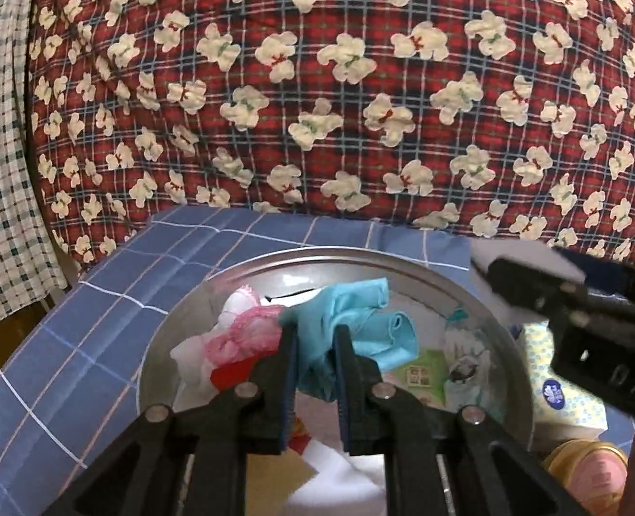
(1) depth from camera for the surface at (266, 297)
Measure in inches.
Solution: 11.6 in
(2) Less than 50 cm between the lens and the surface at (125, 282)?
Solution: yes
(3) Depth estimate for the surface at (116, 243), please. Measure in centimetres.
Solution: 61.2 cm
